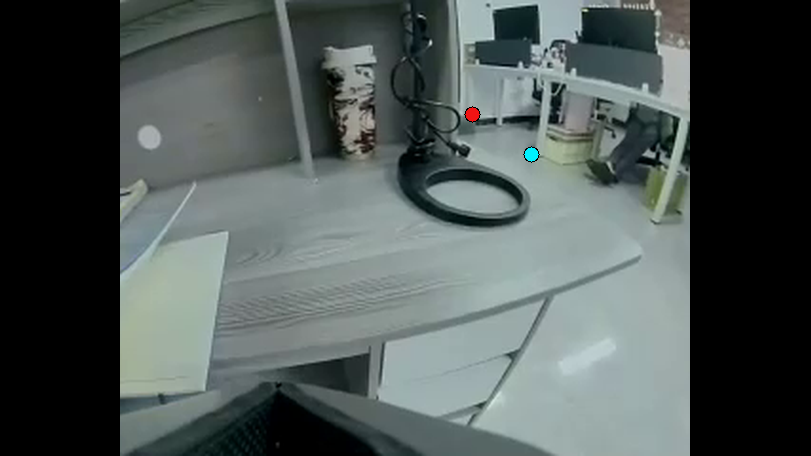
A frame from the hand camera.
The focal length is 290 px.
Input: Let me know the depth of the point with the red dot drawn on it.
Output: 359.5 cm
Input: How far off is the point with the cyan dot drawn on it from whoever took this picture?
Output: 289.6 cm
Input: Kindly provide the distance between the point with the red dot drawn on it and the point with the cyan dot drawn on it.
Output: 102.9 cm
